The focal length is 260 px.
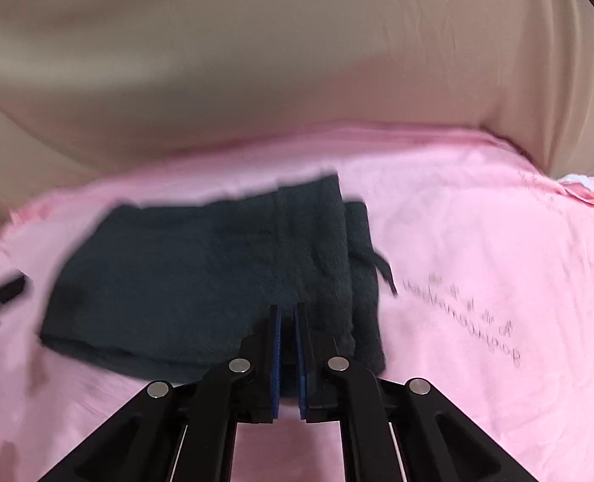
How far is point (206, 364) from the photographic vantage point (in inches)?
6.63

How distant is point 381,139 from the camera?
1.001 feet

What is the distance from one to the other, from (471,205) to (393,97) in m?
0.14

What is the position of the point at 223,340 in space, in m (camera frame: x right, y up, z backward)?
(-0.053, -0.072, -0.177)

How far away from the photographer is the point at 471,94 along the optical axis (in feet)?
0.74

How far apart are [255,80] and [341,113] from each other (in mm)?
103

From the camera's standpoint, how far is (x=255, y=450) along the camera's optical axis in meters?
0.14

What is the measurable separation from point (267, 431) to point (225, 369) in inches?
4.35

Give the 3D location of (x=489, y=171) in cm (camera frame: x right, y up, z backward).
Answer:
(24.4, 9.0, -26.4)

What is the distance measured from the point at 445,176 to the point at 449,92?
102 mm

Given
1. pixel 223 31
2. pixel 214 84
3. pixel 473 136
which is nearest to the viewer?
pixel 223 31

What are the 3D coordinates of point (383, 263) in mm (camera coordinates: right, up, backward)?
(74, -19, -218)

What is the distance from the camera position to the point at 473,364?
0.475 feet

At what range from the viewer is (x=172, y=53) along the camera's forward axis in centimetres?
20.0

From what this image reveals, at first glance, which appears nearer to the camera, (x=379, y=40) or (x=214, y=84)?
(x=379, y=40)

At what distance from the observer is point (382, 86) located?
0.24 m

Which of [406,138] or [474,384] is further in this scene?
[406,138]

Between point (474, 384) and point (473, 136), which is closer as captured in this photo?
point (474, 384)

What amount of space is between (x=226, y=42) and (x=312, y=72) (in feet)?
0.31

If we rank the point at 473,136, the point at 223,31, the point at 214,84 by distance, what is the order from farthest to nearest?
the point at 473,136 → the point at 214,84 → the point at 223,31

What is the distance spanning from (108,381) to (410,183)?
37.3cm

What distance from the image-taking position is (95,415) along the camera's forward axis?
0.490 feet

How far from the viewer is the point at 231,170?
0.33 m
